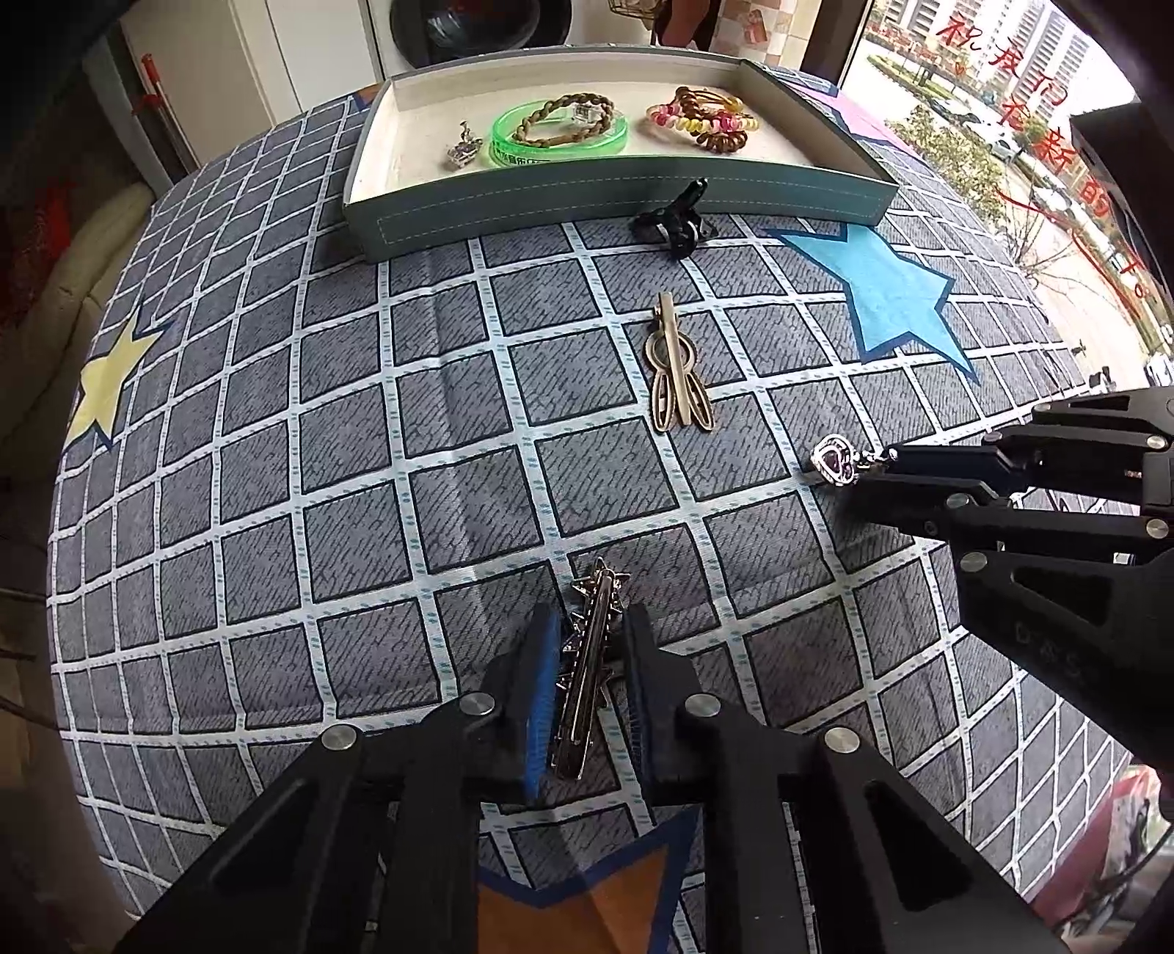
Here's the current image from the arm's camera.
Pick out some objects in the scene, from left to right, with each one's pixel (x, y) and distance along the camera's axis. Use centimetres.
1. green plastic bracelet: [502, 150], 18.3 cm
2. bronze hair clip: [580, 685], 11.9 cm
3. bronze hair clip: [676, 389], 15.1 cm
4. black claw hair clip: [678, 224], 16.4 cm

